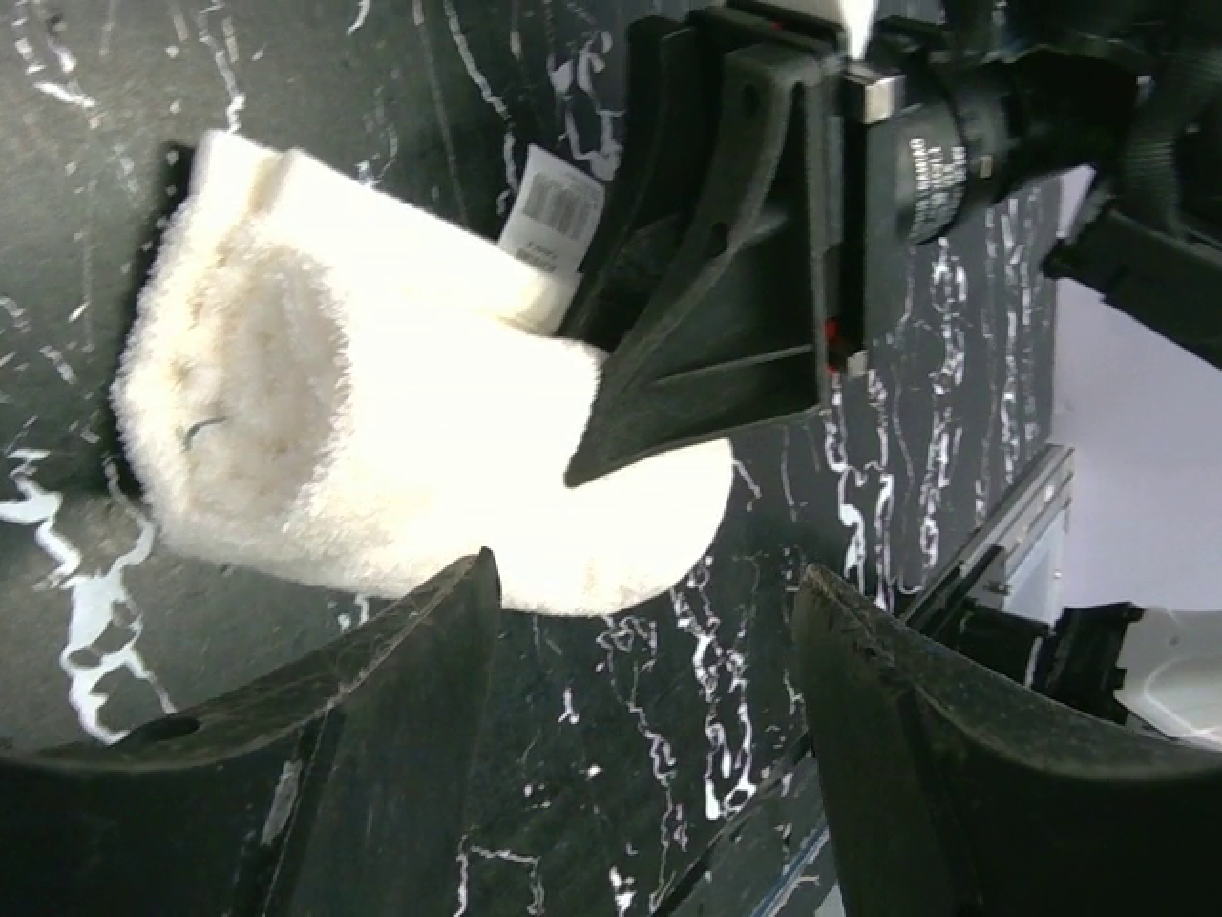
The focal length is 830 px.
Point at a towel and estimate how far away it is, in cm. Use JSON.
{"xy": [354, 396], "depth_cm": 17.8}
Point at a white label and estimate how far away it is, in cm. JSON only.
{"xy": [545, 237], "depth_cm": 26.1}
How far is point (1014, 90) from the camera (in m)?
0.230
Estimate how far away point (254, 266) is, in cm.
18.3
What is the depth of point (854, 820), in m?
0.099
